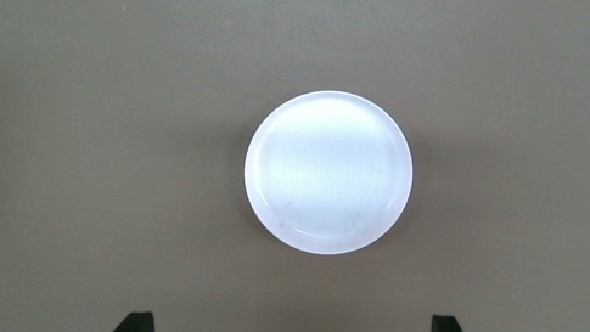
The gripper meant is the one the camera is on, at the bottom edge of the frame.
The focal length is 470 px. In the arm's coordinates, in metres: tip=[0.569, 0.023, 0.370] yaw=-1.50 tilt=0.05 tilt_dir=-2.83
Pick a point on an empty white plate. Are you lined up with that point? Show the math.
Empty white plate: pixel (329, 174)
Spot straight below the gripper: (310, 154)
Error right in the image ~ 0.020 m
Error up in the image ~ -0.024 m
Image right, in the arm's axes = (cos(yaw), sin(yaw)) = (cos(-1.50), sin(-1.50)) = (0.071, -0.997)
Image up, in the arm's axes = (-sin(yaw), cos(yaw)) = (0.997, 0.071)
Move = error right * image right + error up * image up = 0.020 * (0.071, -0.997) + (-0.024) * (0.997, 0.071) = (-0.023, -0.022) m
Target = tip + move = (0.569, 0.023) + (-0.023, -0.022) = (0.546, 0.001) m
Length of the move = sqrt((-0.023)**2 + (-0.022)**2) = 0.032 m
Lined up (within 0.02 m)? 0.032 >= 0.02, so no
